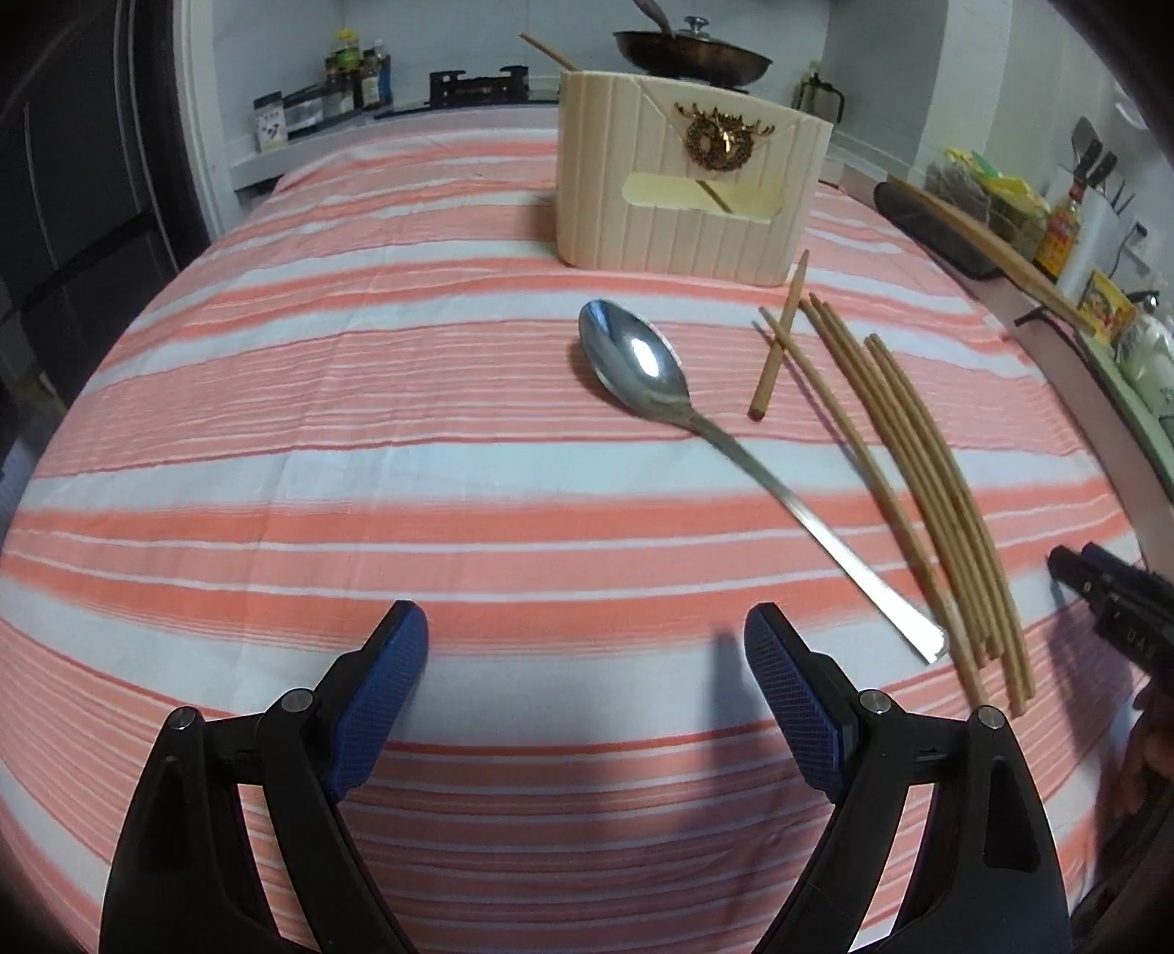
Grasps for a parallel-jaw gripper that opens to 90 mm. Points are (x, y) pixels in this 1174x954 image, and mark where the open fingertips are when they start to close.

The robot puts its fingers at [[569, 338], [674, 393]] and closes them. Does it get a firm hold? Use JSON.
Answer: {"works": false, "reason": "finger_hits_object"}

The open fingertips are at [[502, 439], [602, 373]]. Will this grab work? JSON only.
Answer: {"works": false, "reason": "finger_hits_object"}

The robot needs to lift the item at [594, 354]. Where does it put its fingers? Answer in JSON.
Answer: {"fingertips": [[575, 403], [671, 344]]}

